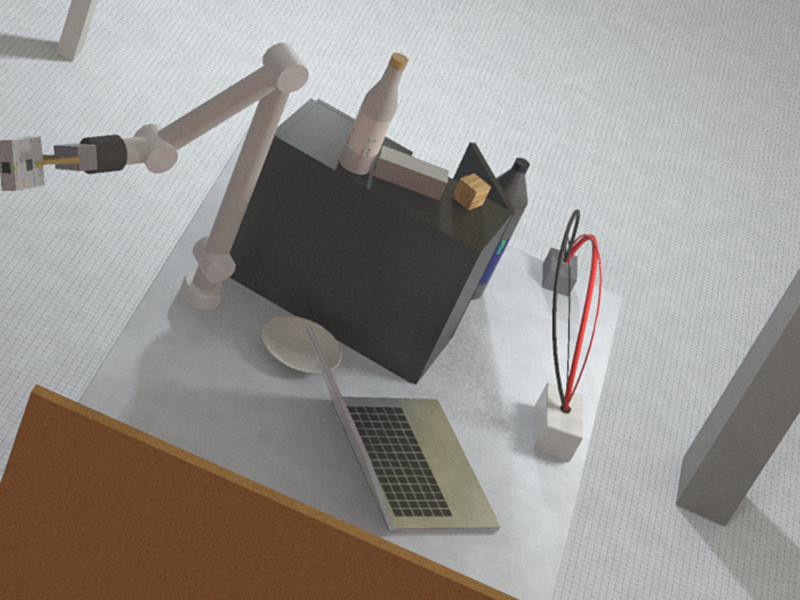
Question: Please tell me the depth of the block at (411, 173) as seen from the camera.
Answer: 3.44 m

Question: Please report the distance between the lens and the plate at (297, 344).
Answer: 3.53 m

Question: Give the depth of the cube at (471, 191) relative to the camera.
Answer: 3.46 m

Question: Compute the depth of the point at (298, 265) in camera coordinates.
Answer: 3.54 m

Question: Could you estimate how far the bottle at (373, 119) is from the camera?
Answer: 3.37 m

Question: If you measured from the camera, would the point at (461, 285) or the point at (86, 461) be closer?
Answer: The point at (86, 461)

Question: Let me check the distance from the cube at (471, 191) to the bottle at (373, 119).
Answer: 0.23 m

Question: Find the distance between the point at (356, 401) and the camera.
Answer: 3.45 m

